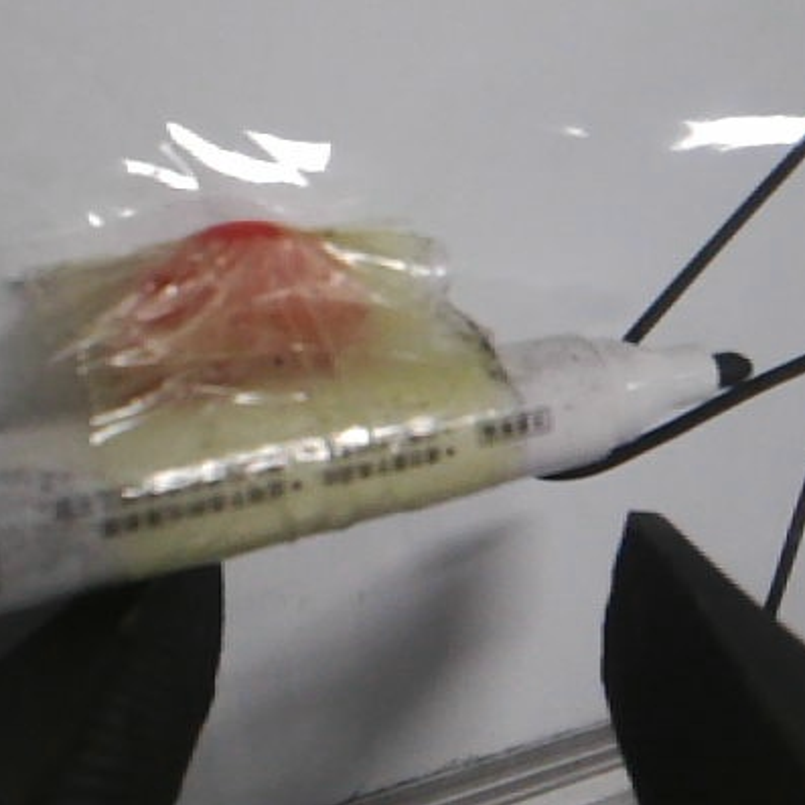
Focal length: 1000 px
(1) How far laterally do the gripper fingers have to travel to be aligned with the white marker at [274, 459]?
Solution: Left by 1.3 centimeters
(2) In its own camera frame, must the tool tip rise or drop to point straight at the white marker at [274, 459]?
Solution: Up
